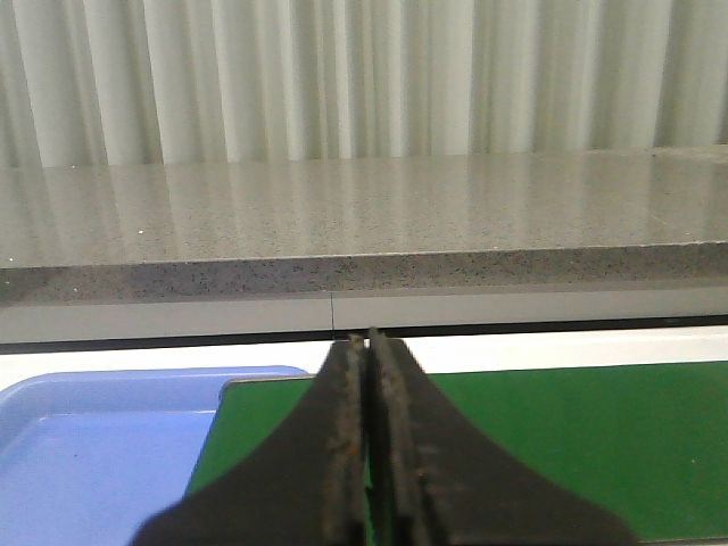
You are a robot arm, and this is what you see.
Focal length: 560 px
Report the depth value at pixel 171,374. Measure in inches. 19.1
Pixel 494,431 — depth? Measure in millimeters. 335
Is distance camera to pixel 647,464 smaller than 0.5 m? yes
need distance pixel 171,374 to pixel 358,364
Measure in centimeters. 42.3
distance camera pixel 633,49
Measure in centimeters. 101.6
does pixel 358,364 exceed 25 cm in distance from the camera no
